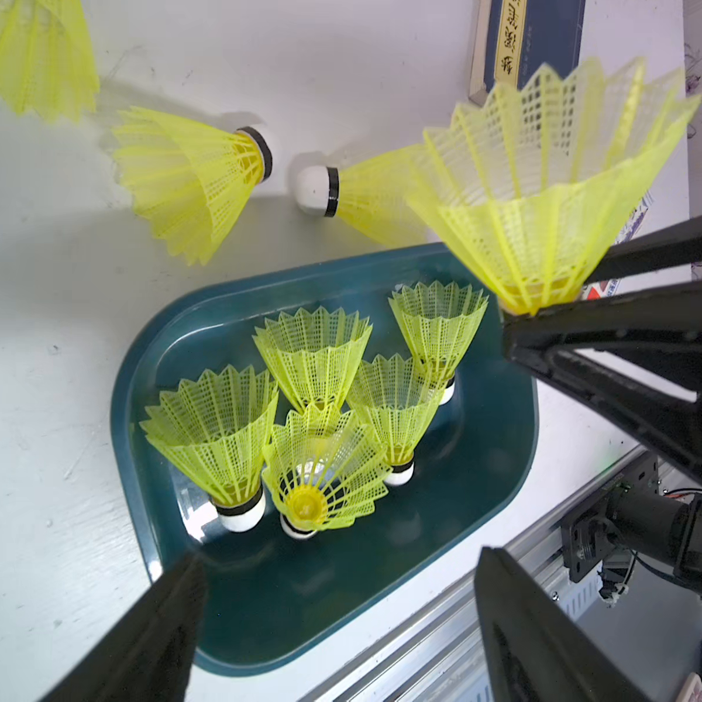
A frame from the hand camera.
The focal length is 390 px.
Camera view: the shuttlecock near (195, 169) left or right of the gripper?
Left.

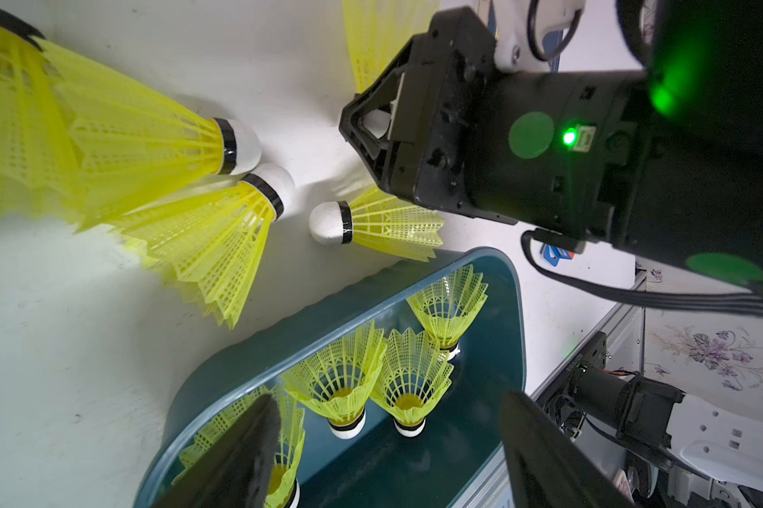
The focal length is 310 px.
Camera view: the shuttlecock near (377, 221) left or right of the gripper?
Left.

